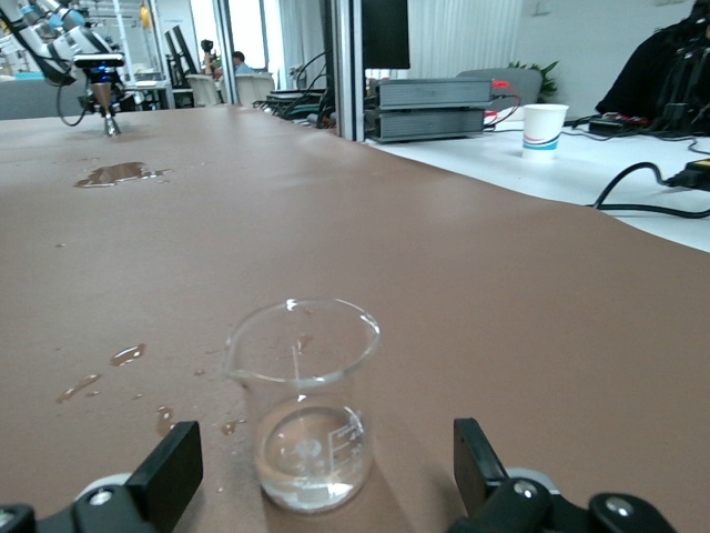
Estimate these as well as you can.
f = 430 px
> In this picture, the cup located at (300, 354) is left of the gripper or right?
Should be left.
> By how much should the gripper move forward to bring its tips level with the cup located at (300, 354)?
Around 7.2cm to go.
